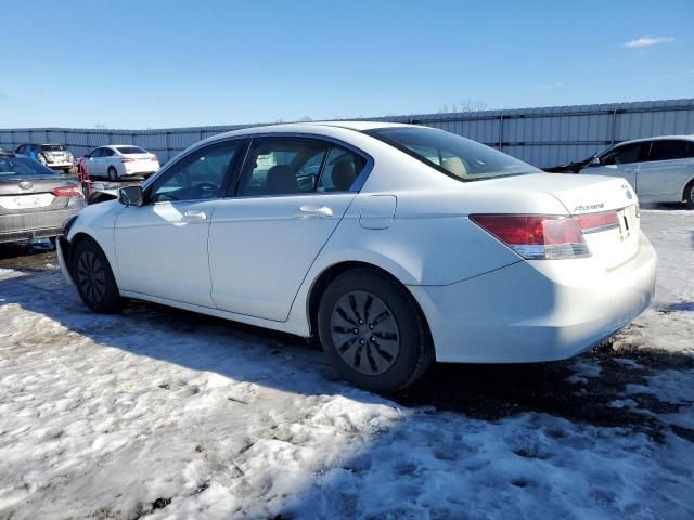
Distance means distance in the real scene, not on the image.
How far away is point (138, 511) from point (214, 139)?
2.73 metres

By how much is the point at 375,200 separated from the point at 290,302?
0.86 m

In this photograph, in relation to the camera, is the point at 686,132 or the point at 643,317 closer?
the point at 643,317

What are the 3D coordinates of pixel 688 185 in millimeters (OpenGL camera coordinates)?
(6798, 1481, -11641)

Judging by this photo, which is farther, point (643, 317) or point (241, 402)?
point (643, 317)

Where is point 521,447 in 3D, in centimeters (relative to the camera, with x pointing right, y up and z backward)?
(80, -86, -267)

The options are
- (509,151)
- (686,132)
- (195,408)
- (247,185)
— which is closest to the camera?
(195,408)

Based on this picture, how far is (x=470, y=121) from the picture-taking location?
2036cm

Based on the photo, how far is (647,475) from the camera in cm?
241

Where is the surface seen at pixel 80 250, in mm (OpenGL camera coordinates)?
(-2381, 82, -5223)

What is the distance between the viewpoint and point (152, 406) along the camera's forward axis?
10.6 ft

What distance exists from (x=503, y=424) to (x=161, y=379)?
2059 millimetres

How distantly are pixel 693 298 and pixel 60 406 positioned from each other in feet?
16.1

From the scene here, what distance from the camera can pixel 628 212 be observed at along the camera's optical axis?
10.9 ft

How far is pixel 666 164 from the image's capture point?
11.8 m

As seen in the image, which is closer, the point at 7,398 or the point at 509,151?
the point at 7,398

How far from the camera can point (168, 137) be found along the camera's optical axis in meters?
31.7

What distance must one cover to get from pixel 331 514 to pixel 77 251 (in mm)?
3991

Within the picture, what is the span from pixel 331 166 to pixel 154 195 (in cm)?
179

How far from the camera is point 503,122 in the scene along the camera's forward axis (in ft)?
64.6

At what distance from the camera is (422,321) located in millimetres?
3053

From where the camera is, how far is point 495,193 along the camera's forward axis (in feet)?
9.48

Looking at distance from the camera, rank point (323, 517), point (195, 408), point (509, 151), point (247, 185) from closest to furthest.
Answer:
point (323, 517)
point (195, 408)
point (247, 185)
point (509, 151)
